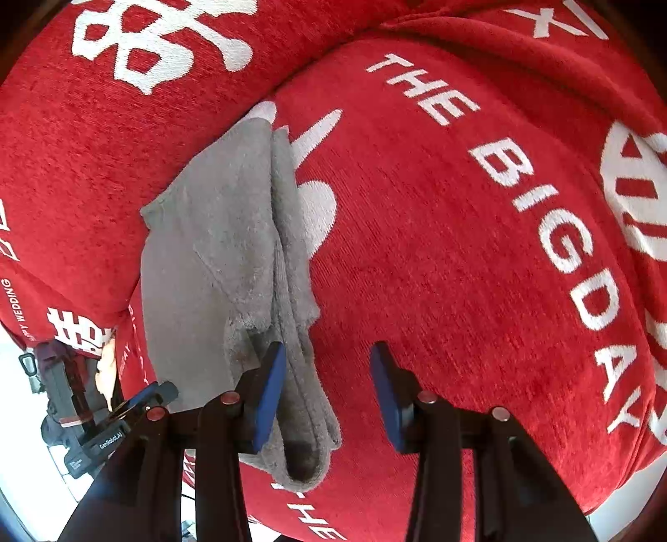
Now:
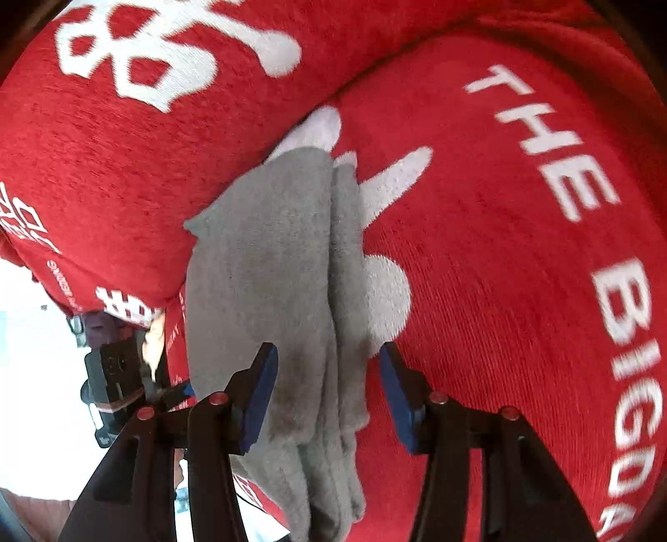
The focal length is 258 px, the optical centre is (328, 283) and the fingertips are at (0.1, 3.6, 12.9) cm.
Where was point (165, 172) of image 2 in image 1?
[134, 151]
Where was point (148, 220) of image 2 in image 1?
[110, 206]
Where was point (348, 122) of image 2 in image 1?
[282, 107]
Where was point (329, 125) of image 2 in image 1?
[268, 111]
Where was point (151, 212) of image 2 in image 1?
[114, 195]
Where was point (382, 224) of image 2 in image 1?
[309, 162]
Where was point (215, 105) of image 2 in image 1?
[185, 92]
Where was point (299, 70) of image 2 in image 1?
[248, 68]
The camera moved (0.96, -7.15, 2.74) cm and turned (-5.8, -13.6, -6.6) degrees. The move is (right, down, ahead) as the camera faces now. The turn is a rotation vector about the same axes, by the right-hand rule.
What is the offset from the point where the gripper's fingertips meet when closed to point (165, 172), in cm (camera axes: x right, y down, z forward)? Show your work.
Match in image 1: (134, 151)
Lens distortion: too large to triangulate
Depth ≈ 17.4 cm
Right of the camera ≈ -14.0 cm
Down from the camera ≈ -9.6 cm
From the fingertips = (right, down, depth) − fingertips = (-14.0, -9.6, 17.4) − (0.1, 3.6, 12.9) = (-14.1, -13.2, 4.5) cm
Would closing now pinch that exact spot? no
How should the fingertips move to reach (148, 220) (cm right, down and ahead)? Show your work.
Match in image 1: (110, 206)
Lens distortion: too large to triangulate
Depth ≈ 22.9 cm
Right of the camera ≈ -20.0 cm
Down from the camera ≈ -7.1 cm
From the fingertips = (right, down, depth) − fingertips = (-20.0, -7.1, 22.9) − (0.1, 3.6, 12.9) = (-20.1, -10.7, 10.0) cm
Would closing now pinch that exact spot? no
